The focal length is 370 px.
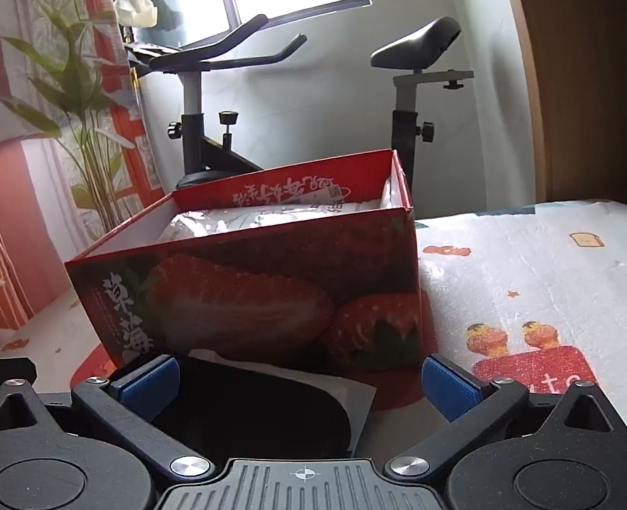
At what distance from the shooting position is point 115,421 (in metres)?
0.066

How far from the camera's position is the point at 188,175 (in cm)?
103.5

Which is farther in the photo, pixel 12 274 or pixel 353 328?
pixel 12 274

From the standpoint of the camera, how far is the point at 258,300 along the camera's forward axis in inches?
10.35

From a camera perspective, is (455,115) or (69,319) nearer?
(69,319)

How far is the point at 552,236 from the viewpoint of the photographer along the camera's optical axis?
406 mm

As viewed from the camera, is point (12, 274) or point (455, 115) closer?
point (12, 274)

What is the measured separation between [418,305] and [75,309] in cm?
53.3

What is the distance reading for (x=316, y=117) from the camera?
1.169 m

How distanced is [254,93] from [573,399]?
1.277 m

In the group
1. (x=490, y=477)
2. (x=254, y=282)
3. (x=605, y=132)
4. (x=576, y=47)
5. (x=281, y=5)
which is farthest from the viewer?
(x=281, y=5)

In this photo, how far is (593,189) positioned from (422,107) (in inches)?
26.89

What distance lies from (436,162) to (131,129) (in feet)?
3.012

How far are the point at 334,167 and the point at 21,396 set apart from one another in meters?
0.408

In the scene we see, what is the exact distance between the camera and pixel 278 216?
1.344ft

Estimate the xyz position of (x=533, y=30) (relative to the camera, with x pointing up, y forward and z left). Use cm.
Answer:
(36.7, 44.6, -35.9)

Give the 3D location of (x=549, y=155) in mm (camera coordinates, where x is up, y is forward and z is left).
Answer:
(174, 531, -405)

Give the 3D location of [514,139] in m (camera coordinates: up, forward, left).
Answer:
(0.263, 0.725, -0.452)

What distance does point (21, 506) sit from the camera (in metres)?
0.034

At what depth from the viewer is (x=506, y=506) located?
4.2 cm

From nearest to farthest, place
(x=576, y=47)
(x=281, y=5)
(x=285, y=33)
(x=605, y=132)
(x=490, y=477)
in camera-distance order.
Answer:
(x=490, y=477) → (x=576, y=47) → (x=605, y=132) → (x=285, y=33) → (x=281, y=5)

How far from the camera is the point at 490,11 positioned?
0.624 m

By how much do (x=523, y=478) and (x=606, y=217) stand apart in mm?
540
